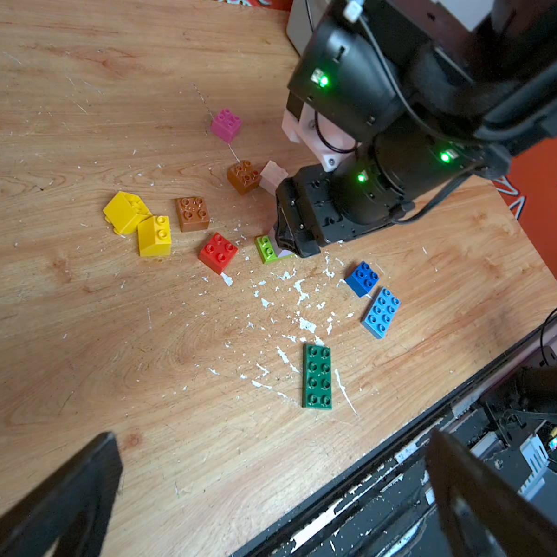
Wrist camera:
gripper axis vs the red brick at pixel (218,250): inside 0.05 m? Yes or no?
No
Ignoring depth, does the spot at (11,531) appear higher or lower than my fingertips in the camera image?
In the camera image, the spot at (11,531) appears lower than the fingertips.
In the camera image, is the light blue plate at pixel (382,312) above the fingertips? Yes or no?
Yes.
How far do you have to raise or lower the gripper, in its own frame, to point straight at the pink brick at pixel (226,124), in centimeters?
The up/down offset of the pink brick at pixel (226,124) from the tool axis, in the tool frame, is 6.1 cm up.
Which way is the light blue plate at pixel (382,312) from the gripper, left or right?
I'm going with right.
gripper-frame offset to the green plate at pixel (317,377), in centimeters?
The TCP reaches the green plate at pixel (317,377) after a tool-frame translation of 5.4 cm to the right, 17.1 cm down and 19.9 cm forward.
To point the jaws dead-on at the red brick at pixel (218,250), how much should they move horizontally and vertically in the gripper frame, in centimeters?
Aligning the claw with the red brick at pixel (218,250) in the gripper's own frame takes 5.8 cm to the left and 5.5 cm down.
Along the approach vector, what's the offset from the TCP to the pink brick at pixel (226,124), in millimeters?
406 mm more.
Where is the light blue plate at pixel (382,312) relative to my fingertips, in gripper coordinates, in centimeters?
Go 15.1 cm to the right, 14.7 cm down and 28.4 cm forward.
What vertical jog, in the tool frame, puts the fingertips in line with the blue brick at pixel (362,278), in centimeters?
For the arm to point straight at the blue brick at pixel (362,278), its up/down shift in the gripper's own frame is 10.9 cm down.
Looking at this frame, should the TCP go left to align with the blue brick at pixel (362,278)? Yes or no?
No
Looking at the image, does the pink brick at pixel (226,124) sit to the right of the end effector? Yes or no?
No
